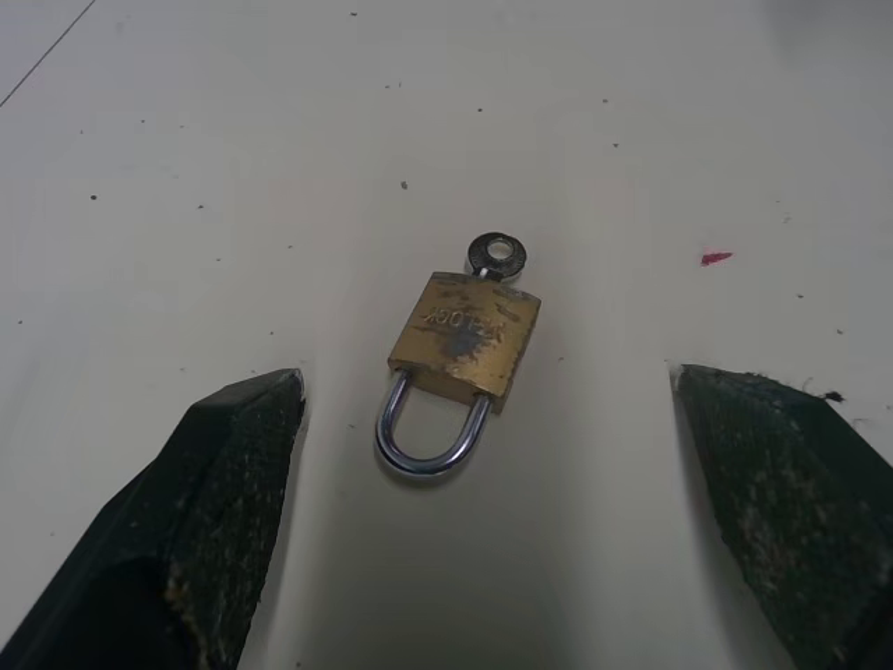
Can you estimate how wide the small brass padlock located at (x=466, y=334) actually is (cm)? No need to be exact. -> 2 cm
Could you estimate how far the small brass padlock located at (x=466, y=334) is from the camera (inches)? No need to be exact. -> 4 in
